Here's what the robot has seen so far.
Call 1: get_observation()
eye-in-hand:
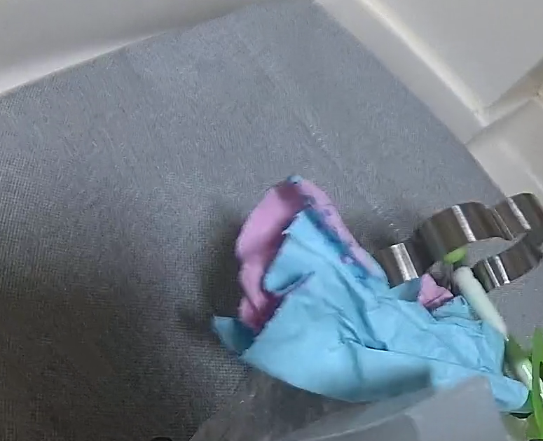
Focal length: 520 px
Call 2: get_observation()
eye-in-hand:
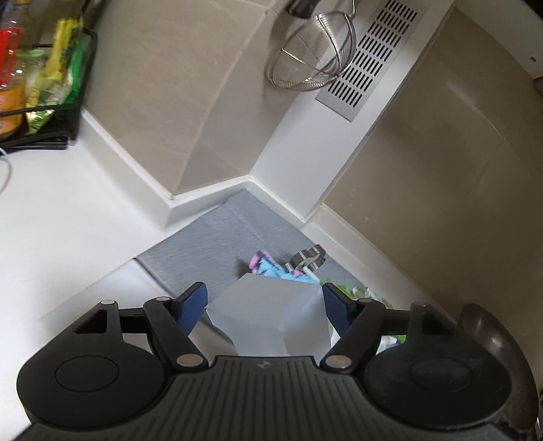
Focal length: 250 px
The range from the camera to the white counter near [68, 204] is 0.286 metres.
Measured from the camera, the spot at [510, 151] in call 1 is 0.421 metres away.
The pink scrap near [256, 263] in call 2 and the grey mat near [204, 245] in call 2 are 0.087 metres apart.
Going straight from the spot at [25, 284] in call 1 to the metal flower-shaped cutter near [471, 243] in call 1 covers 0.155 metres.
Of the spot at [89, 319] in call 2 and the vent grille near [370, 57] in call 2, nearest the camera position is the spot at [89, 319] in call 2.
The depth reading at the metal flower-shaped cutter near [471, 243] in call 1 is 0.178 metres.
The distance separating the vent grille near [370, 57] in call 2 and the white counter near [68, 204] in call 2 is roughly 0.557 metres.
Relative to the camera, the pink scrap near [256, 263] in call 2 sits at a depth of 0.342 metres.
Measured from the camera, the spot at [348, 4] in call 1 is 0.322 metres away.
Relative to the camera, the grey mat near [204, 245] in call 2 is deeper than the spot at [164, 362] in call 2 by 0.307 metres.
